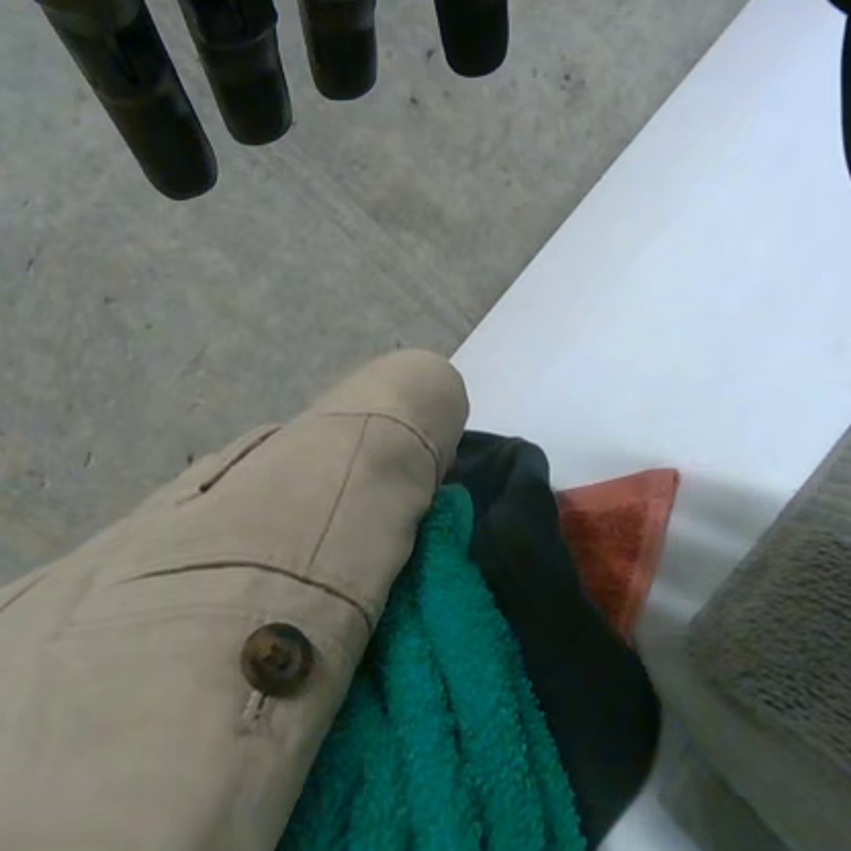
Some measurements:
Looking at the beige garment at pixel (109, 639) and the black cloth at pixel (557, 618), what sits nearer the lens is the beige garment.
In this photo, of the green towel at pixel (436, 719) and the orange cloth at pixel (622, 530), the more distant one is the orange cloth.
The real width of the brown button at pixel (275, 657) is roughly 16 mm.
